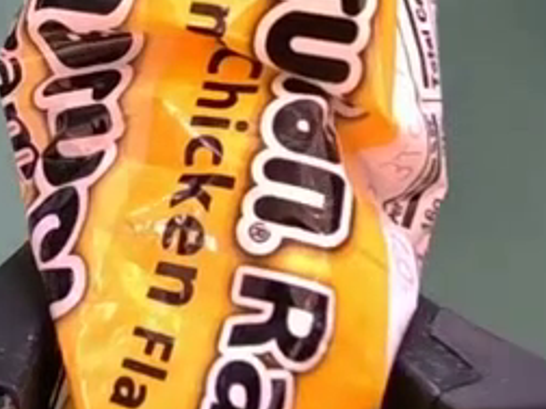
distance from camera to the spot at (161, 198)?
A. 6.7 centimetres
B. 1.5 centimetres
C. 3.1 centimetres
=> A
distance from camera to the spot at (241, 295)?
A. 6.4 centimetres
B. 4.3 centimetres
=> A
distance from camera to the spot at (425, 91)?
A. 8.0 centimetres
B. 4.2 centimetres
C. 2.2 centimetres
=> A
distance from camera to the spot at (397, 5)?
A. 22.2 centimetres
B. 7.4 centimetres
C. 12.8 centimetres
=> B
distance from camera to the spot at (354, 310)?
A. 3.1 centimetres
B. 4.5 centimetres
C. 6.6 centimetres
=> C
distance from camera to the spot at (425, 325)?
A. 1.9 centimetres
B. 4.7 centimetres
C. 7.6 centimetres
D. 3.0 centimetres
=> C
